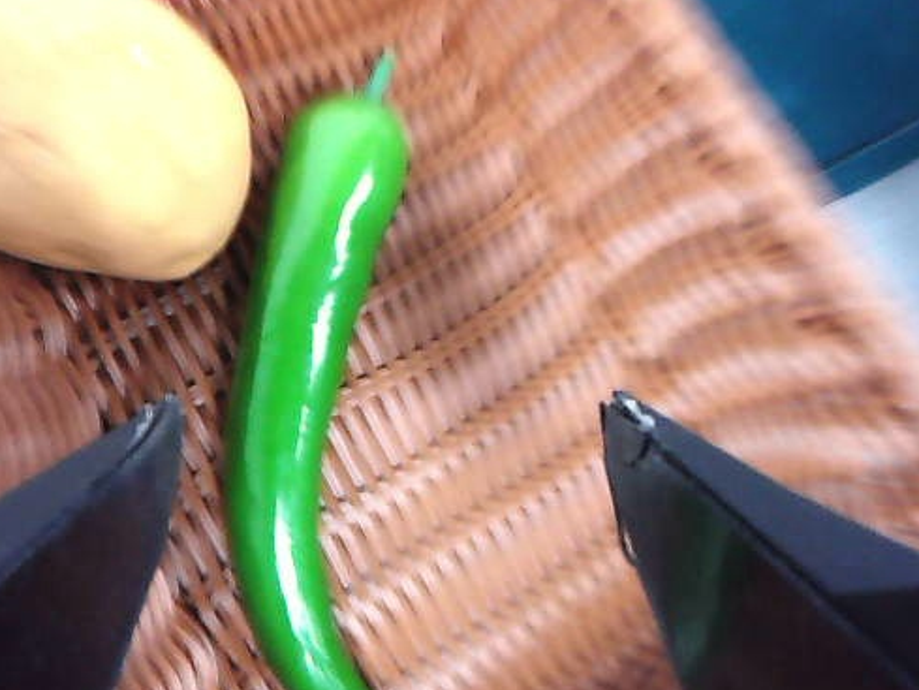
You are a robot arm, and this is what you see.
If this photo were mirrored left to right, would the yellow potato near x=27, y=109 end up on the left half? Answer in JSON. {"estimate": "no"}
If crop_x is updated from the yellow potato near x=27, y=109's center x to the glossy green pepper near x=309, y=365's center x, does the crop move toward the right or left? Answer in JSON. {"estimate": "right"}
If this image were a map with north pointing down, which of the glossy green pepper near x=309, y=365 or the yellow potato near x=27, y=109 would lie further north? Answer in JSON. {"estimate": "the glossy green pepper"}
